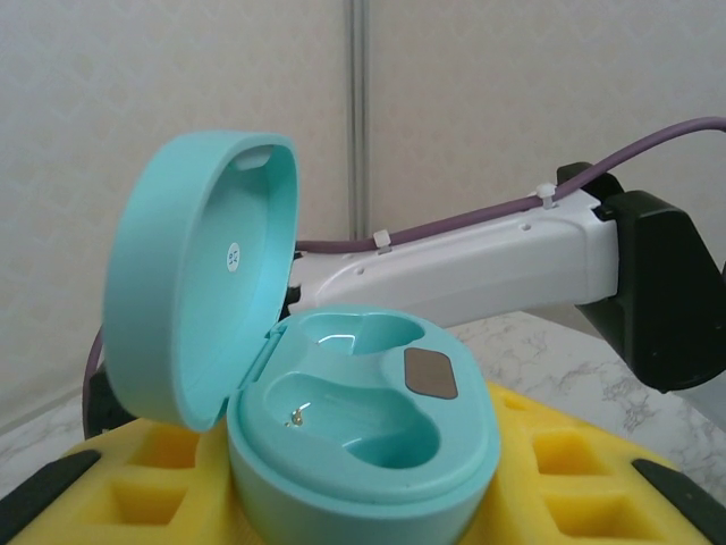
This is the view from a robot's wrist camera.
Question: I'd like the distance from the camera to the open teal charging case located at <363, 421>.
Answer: ~0.066m.

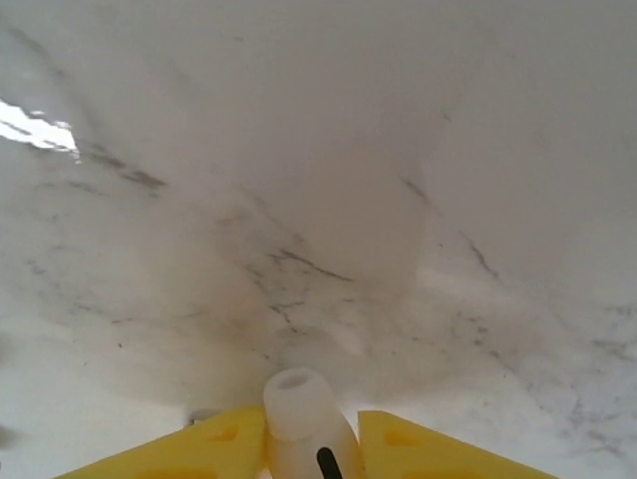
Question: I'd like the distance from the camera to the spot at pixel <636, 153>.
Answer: ~0.078m.

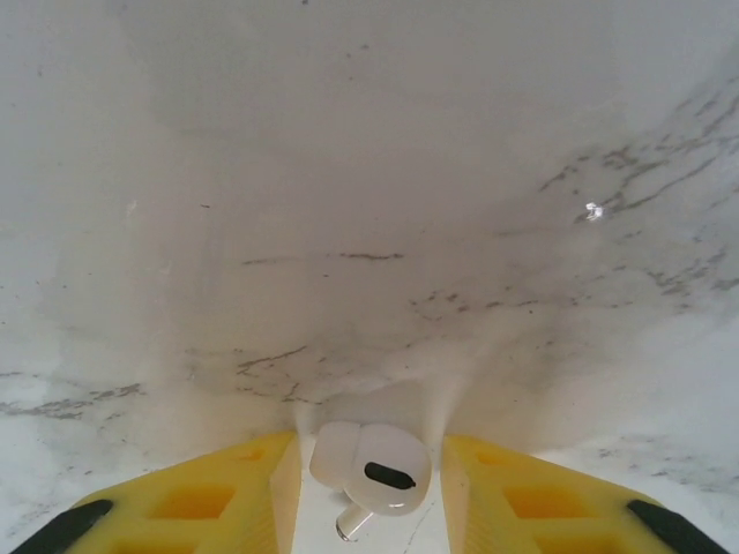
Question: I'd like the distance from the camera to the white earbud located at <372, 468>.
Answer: ~0.084m.

